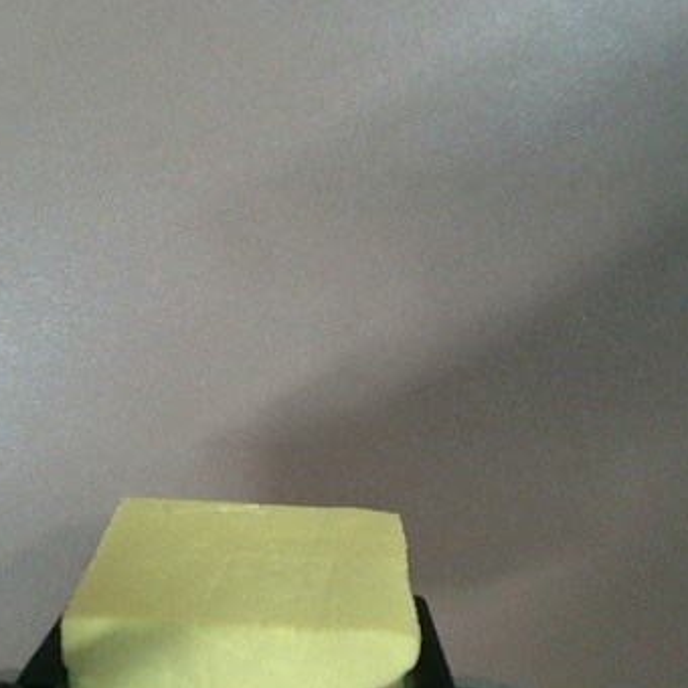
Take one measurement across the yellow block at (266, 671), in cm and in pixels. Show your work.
True size ≈ 5.5 cm
Opposite edges: (66, 667), (404, 674)
Size in the image = √((404 - 66)² + (674 - 667)²) = 338 px
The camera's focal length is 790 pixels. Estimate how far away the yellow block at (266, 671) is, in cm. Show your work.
Distance from the camera = focal length · true size / size in the image = 790 · 5.5 / 338 = 12.9 cm
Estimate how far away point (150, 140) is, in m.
0.228
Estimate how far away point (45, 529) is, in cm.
24.2
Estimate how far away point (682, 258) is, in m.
0.239
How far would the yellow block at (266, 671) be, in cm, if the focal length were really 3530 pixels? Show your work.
Distance from the camera = focal length · true size / size in the image = 3530 · 5.5 / 338 = 57.4 cm
